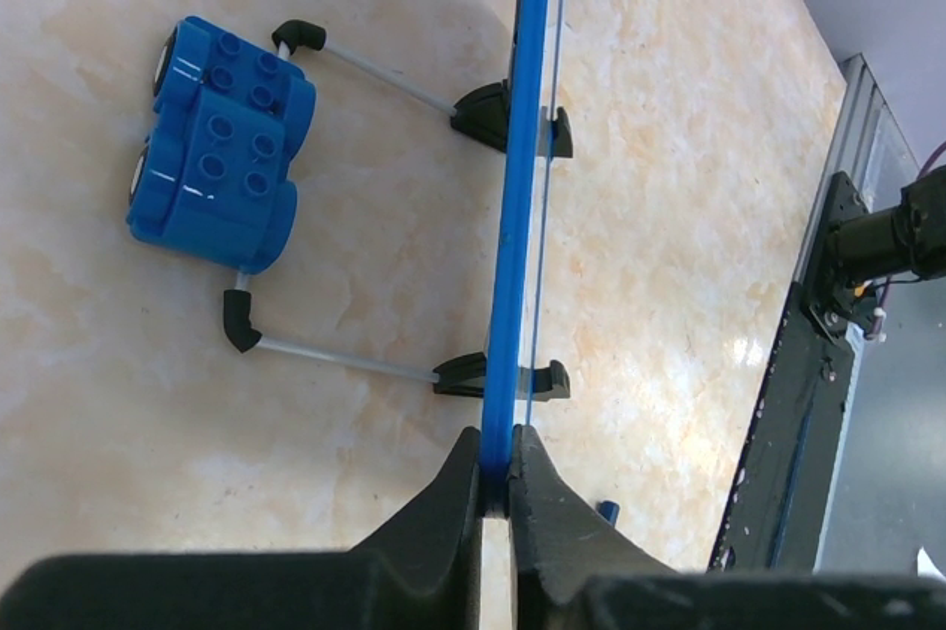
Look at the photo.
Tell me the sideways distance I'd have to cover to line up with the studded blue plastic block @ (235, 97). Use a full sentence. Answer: The side offset from the fingertips to the studded blue plastic block @ (235, 97) works out to 10.7 cm left.
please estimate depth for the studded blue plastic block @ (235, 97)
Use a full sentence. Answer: The studded blue plastic block @ (235, 97) lies at roughly 25.8 cm from the camera.
